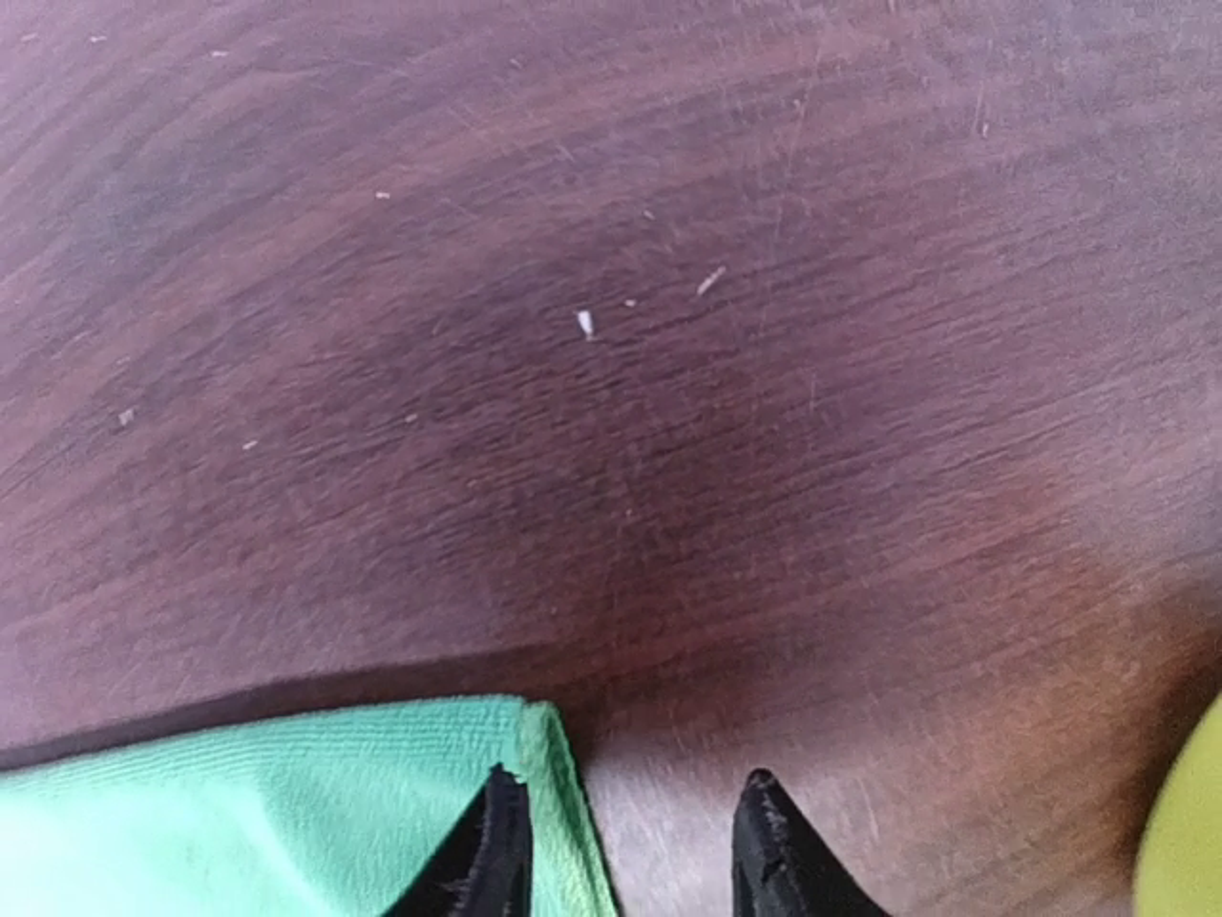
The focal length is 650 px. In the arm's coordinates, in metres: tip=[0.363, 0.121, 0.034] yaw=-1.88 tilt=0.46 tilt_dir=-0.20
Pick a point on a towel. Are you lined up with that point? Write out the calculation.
Towel: at (312, 812)
Going straight down, the gripper lands at: (636, 752)
Error right in the image ≈ -0.065 m
Error up in the image ≈ -0.016 m
Image right, in the arm's axes = (cos(yaw), sin(yaw)) = (cos(-1.88), sin(-1.88)) = (-0.304, -0.953)
Image up, in the arm's axes = (-sin(yaw), cos(yaw)) = (0.953, -0.304)
Move = error right × image right + error up × image up = -0.065 × (-0.304, -0.953) + (-0.016) × (0.953, -0.304) = (0.005, 0.067) m
Target = tip + move = (0.363, 0.121) + (0.005, 0.067) = (0.368, 0.188) m
Distance to move = √(0.005² + 0.067²) = 0.067 m
Lined up (within 0.02 m)? 0.067 ≥ 0.02, so no
